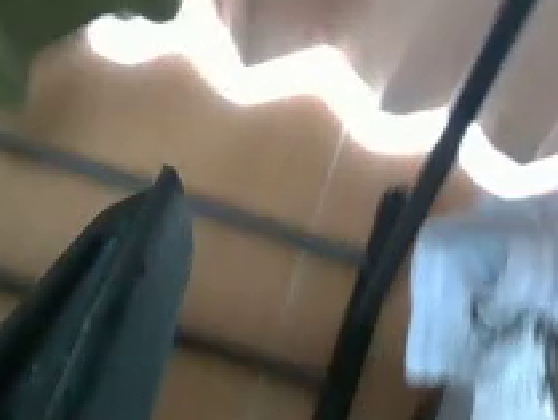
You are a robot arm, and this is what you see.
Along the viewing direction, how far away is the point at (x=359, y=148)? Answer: 43.7 inches
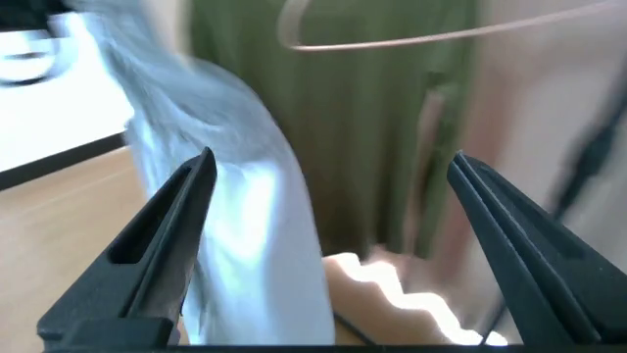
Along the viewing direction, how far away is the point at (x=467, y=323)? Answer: 36.5 inches
